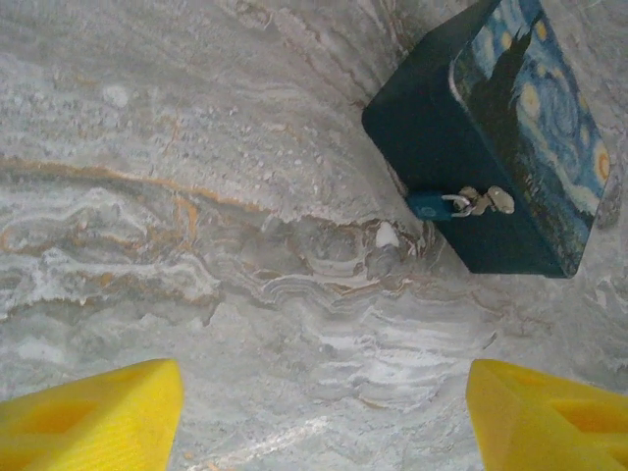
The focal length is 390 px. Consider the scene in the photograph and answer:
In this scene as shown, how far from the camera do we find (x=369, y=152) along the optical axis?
26.3 centimetres

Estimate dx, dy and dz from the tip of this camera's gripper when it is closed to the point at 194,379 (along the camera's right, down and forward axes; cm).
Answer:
(-6.3, 3.6, 9.6)

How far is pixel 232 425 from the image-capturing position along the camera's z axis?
0.651 feet

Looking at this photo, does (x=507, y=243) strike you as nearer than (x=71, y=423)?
No

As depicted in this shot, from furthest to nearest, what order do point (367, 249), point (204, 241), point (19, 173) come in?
point (367, 249)
point (204, 241)
point (19, 173)

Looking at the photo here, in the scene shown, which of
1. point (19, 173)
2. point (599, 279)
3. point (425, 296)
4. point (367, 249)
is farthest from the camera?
point (599, 279)

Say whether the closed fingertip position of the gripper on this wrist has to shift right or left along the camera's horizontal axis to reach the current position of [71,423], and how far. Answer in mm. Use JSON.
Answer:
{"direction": "left", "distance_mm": 48}

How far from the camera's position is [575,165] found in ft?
0.898

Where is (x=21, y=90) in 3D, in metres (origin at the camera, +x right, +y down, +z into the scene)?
(-0.123, -0.060, 0.157)

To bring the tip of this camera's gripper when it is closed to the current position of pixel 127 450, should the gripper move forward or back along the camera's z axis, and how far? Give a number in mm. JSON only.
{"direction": "back", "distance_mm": 23}

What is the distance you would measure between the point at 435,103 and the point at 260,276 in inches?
5.27

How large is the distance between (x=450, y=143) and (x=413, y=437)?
202 millimetres

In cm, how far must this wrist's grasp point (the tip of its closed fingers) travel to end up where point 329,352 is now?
14.7

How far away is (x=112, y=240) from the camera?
17.2 centimetres

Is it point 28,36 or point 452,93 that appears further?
point 452,93

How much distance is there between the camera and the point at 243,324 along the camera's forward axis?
8.07 inches

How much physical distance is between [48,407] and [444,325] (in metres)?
0.272

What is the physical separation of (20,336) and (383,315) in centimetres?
19.7

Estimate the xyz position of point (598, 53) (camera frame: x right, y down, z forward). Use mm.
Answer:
(369, -242, 504)

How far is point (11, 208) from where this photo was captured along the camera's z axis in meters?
0.153

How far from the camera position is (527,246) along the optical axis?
0.255 m

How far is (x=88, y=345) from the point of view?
165mm

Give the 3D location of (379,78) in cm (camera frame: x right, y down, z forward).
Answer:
(4.3, -11.2, 27.3)

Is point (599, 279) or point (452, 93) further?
point (599, 279)

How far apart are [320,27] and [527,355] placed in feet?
1.102

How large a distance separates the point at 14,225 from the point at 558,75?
13.03 inches

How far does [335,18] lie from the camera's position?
25.3 cm
